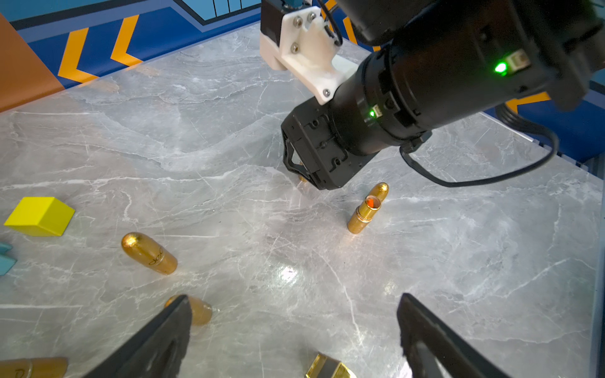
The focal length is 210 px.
Is the gold bullet-shaped lipstick @ x=139, y=246 at a distance of less than 6 centimetres from the tips of the gripper fingers? Reply YES or NO. Answer: NO
